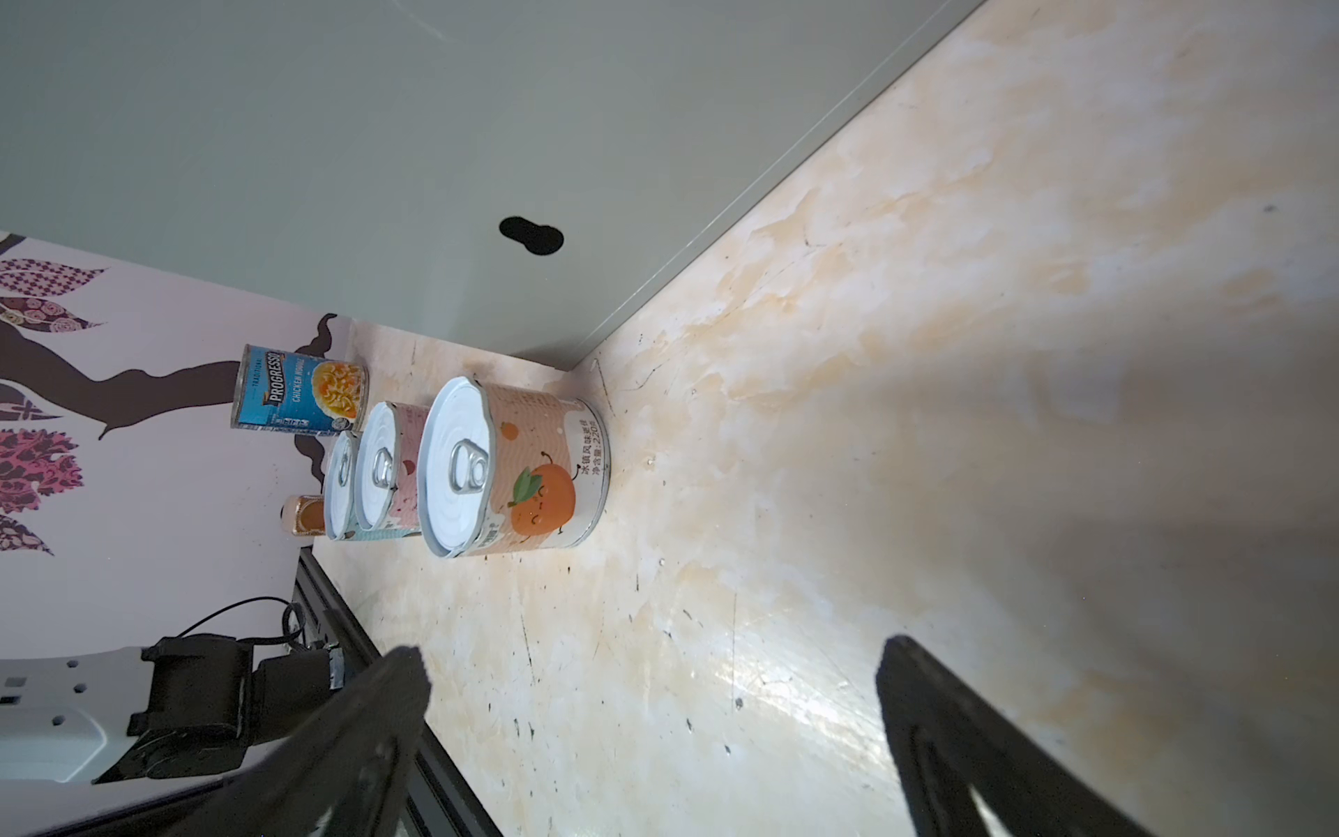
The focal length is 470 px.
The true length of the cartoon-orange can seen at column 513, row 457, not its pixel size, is 0.094 metres.
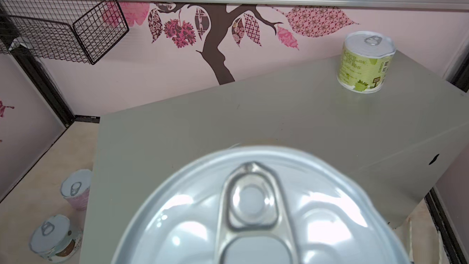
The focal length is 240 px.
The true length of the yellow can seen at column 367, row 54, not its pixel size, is 0.095 metres.
